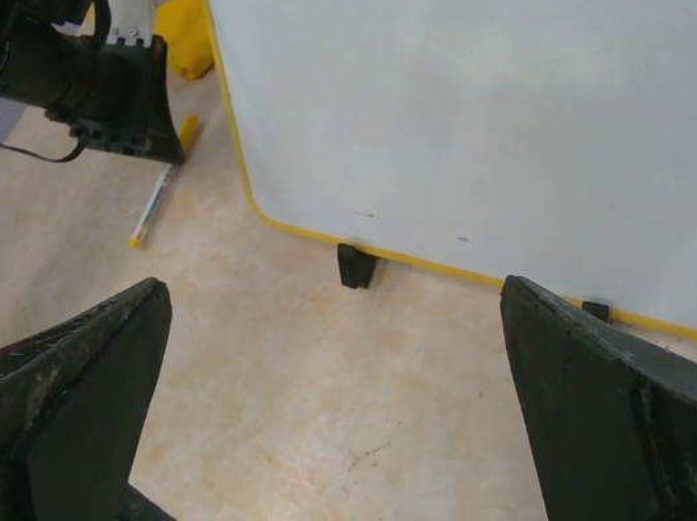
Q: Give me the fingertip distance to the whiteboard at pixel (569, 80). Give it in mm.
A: 169 mm
